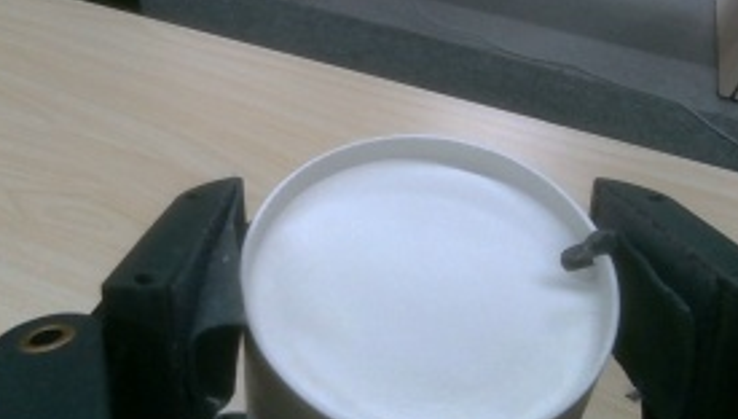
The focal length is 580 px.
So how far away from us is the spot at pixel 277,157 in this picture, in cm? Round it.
Looks like 31 cm.
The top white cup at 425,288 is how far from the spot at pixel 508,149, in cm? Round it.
About 25 cm apart.
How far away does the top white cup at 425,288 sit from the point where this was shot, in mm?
Looks like 87 mm.
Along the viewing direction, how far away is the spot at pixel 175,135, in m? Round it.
Approximately 0.32 m.
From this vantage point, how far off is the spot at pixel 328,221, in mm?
Estimated at 95 mm.
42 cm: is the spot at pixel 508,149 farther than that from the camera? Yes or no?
No
